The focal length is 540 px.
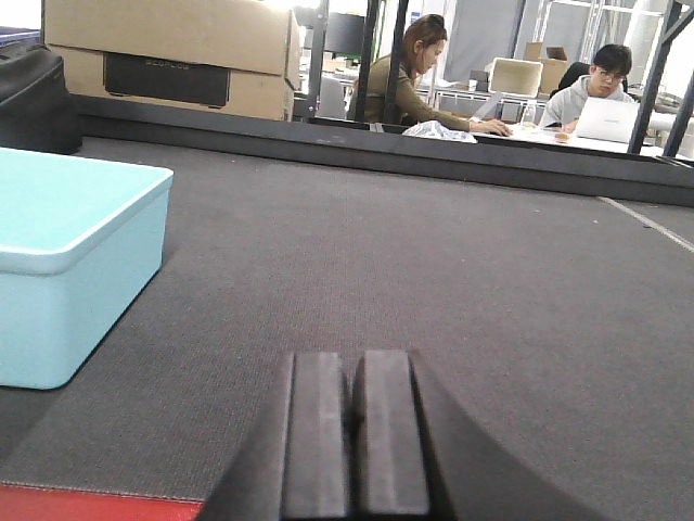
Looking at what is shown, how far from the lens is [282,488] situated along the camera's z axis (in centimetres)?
7.5

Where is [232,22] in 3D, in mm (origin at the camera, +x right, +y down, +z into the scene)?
(-221, -428, 1056)

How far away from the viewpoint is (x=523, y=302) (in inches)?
22.95

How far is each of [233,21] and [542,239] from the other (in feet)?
2.325

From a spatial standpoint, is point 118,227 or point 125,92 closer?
point 118,227

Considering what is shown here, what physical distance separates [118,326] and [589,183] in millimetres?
1062

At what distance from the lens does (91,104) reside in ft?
3.537

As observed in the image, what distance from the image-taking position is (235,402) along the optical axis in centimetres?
36.6

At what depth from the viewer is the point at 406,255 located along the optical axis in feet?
2.237

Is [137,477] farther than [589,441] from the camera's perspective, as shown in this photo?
No

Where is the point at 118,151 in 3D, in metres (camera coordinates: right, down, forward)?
(-0.428, -0.171, 1.023)

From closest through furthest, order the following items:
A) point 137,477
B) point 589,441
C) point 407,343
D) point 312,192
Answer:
point 137,477 < point 589,441 < point 407,343 < point 312,192

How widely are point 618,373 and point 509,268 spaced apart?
22.9 cm

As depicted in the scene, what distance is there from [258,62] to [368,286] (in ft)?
2.281

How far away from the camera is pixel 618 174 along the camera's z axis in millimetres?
1203

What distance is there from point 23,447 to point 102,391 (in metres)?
0.060

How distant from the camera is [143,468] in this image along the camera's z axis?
30.3 centimetres

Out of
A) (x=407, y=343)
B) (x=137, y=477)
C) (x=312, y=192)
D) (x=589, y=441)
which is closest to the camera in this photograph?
(x=137, y=477)

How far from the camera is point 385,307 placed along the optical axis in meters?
0.533

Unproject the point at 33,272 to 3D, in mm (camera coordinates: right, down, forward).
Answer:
(-187, 18, 325)

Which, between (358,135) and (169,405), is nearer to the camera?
(169,405)

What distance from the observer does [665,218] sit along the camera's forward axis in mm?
1047

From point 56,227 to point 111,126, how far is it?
25.43 inches
